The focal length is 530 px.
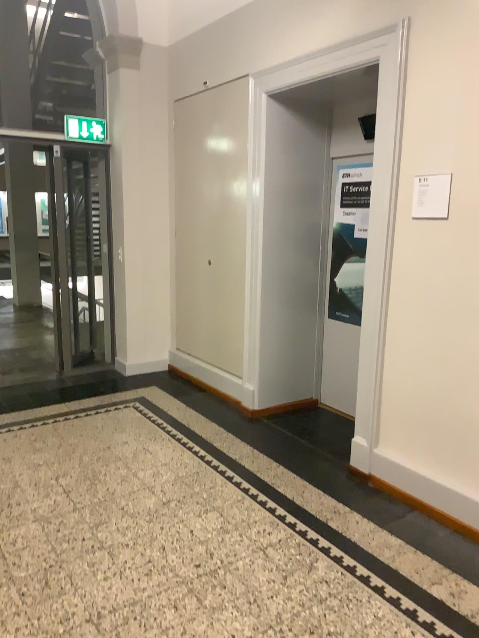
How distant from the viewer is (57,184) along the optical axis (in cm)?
473

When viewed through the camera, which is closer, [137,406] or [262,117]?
[262,117]

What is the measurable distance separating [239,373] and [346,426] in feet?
2.98

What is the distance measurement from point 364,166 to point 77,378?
3035mm

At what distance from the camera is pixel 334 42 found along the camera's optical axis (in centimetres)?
310

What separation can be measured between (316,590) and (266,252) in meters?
2.31

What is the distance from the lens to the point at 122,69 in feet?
14.9

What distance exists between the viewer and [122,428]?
378 cm

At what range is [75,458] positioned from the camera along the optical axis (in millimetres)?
3295

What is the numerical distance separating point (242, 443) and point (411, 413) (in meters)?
1.21

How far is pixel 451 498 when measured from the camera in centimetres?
265

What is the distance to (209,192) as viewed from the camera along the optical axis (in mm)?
4410

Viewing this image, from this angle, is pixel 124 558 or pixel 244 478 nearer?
pixel 124 558

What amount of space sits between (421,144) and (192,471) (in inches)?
87.5

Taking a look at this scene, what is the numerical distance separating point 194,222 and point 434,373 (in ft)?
8.70

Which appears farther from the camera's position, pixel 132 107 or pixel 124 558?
pixel 132 107

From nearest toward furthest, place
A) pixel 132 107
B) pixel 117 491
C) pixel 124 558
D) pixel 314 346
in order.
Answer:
pixel 124 558
pixel 117 491
pixel 314 346
pixel 132 107

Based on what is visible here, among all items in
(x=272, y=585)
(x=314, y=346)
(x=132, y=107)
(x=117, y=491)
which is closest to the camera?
(x=272, y=585)

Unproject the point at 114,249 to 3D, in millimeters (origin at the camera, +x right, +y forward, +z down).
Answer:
(-1133, 4852, -575)

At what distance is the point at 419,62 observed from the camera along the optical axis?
2.64 metres

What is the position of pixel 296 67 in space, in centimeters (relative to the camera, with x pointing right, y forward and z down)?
(37, 333, -154)

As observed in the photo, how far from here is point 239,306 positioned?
161 inches

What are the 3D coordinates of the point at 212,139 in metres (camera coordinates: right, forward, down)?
(-0.21, 4.30, -1.40)
